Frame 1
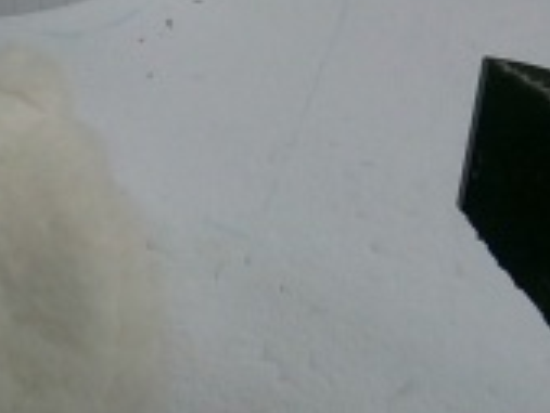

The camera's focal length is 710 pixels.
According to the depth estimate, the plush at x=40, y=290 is 7.1 inches from the camera.
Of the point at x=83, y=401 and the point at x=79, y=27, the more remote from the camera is the point at x=79, y=27.
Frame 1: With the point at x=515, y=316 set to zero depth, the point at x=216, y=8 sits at 2.6 inches.
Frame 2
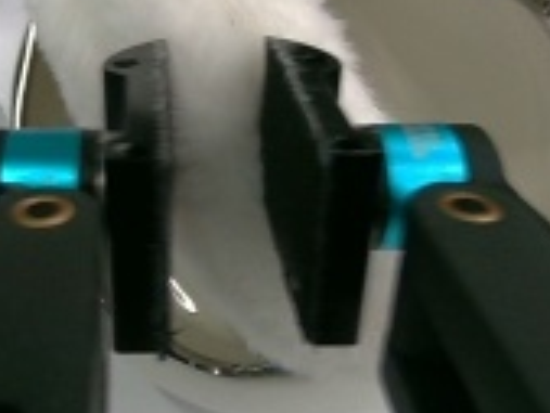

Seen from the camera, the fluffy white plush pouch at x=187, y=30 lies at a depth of 4.5 inches.
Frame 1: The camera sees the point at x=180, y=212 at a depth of 8.1 inches.
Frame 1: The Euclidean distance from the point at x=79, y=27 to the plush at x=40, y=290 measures 4.4 inches.
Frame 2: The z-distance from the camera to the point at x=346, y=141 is 3.5 inches.
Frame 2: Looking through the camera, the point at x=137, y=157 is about 3.3 inches away.
